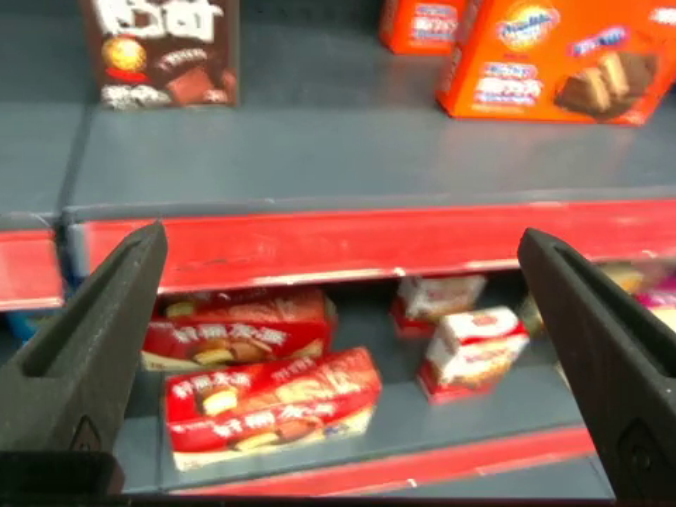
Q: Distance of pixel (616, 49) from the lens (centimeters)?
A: 33.5 cm.
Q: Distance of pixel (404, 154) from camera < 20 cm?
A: Nope.
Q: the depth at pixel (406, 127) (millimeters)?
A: 332 mm.
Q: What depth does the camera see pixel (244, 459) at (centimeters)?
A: 52.4 cm.
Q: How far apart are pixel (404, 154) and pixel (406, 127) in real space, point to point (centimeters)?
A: 3.9 cm.
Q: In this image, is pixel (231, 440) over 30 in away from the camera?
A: Nope.
